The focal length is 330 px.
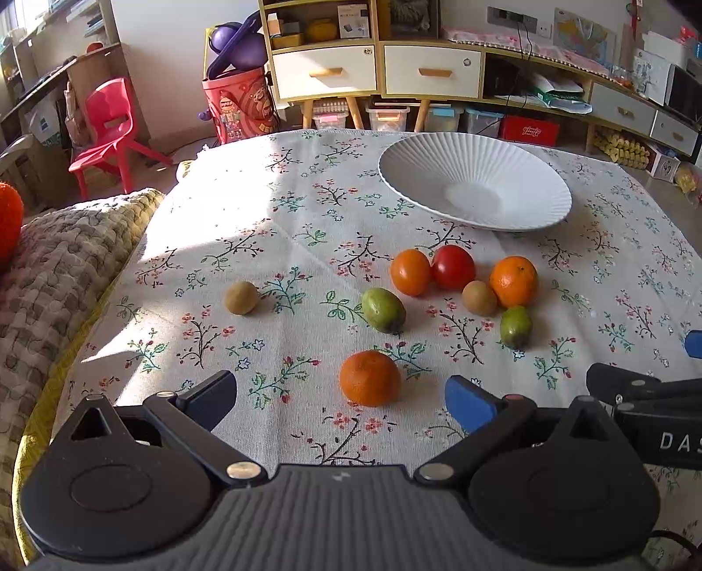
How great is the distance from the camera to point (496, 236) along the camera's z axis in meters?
0.294

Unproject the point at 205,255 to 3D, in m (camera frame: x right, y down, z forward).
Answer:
(-0.136, -0.045, 0.305)

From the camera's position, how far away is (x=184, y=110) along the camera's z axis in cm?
128.3

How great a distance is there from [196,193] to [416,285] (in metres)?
0.308

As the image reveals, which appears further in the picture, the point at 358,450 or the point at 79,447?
the point at 358,450

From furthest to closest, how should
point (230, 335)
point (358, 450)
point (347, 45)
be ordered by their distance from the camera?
point (347, 45)
point (230, 335)
point (358, 450)

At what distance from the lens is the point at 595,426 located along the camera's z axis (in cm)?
6.6

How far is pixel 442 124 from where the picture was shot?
1.170m

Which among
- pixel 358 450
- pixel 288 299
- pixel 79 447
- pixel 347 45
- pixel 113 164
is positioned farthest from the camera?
pixel 113 164

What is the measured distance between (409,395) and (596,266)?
0.820 ft

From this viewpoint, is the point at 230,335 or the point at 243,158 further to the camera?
the point at 243,158

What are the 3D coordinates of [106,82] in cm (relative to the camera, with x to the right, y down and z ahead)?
(-99.9, -92.6, 87.9)

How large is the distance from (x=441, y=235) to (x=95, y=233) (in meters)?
0.392

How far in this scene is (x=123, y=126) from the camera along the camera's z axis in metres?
1.026

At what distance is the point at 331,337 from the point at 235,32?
1.248 m

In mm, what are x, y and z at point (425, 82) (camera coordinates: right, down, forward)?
(311, -803, 986)

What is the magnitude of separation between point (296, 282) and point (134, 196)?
1.025ft

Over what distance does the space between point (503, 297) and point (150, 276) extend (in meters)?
0.319

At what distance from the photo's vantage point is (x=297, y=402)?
20.6cm

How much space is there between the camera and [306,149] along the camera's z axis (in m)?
0.427

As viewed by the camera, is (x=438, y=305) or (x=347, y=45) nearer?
(x=438, y=305)

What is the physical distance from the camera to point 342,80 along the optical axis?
3.282ft

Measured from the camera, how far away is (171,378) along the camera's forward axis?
0.219 meters
